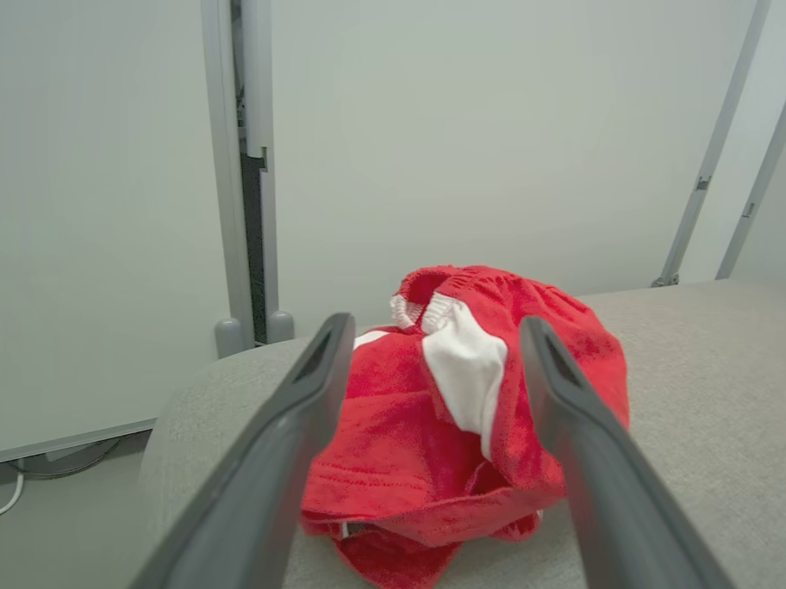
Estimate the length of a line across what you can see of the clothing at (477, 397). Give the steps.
Real span: about 17.4 cm
Opposite edges: (343, 559), (564, 293)
Apparent span = sqrt((564 - 343)^2 + (559 - 293)^2) = 346 px
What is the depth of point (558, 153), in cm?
82.3
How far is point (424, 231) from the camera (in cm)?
75.6
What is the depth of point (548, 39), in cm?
69.8
